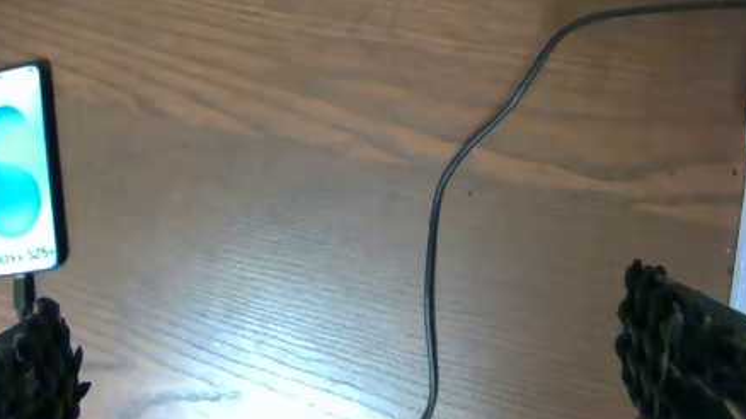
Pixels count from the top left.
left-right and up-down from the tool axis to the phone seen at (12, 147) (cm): 24.1 left, 10.9 down
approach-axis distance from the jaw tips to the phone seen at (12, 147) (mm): 305
